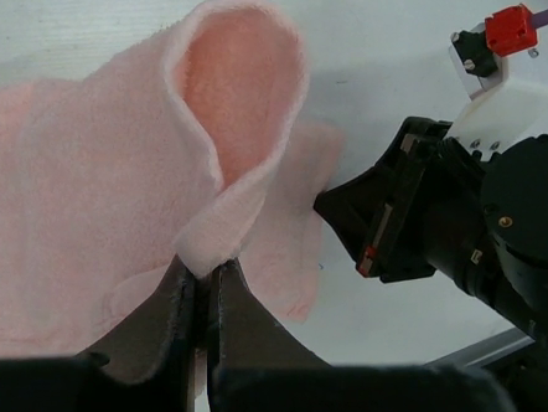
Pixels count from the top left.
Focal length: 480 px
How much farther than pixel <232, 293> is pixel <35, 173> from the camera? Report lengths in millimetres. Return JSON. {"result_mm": 175}
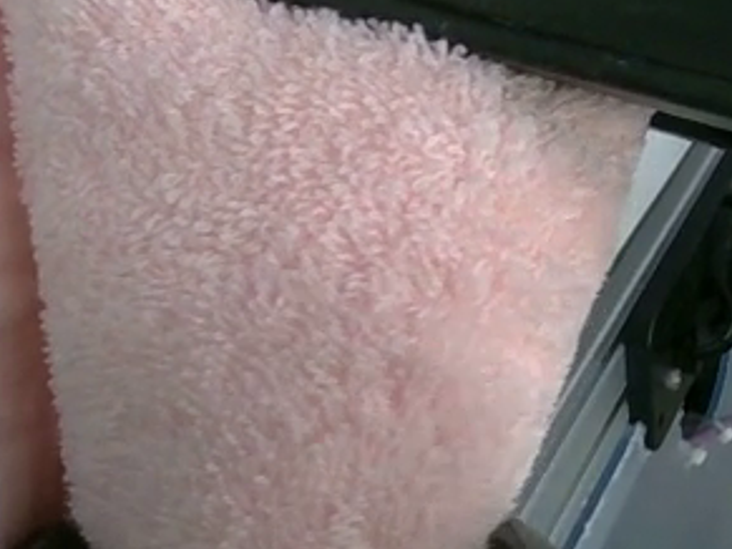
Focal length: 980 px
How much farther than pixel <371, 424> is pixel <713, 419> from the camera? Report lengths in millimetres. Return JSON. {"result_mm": 396}
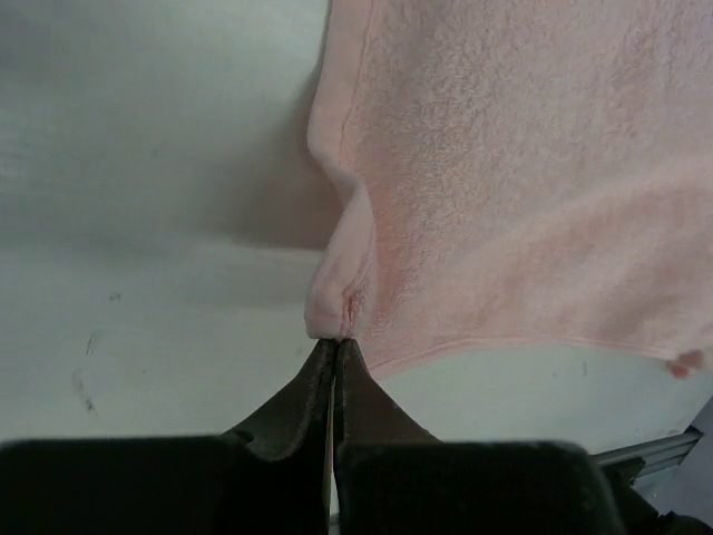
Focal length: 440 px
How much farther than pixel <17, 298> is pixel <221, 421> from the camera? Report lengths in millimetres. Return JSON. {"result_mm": 72}
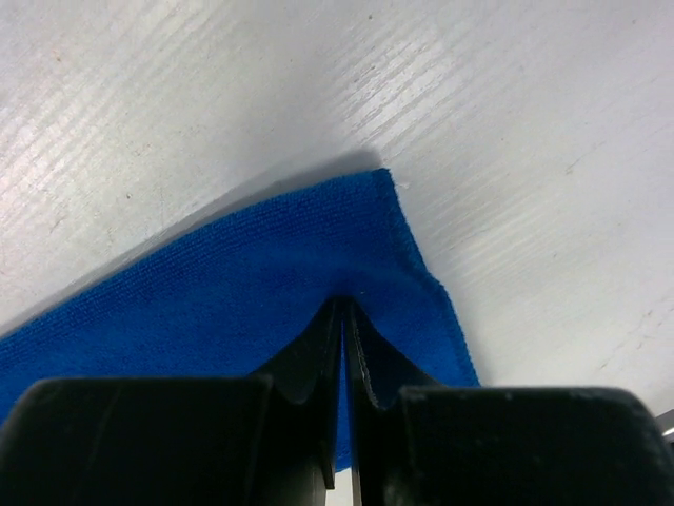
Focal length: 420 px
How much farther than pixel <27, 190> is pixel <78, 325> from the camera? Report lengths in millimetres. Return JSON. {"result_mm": 25}
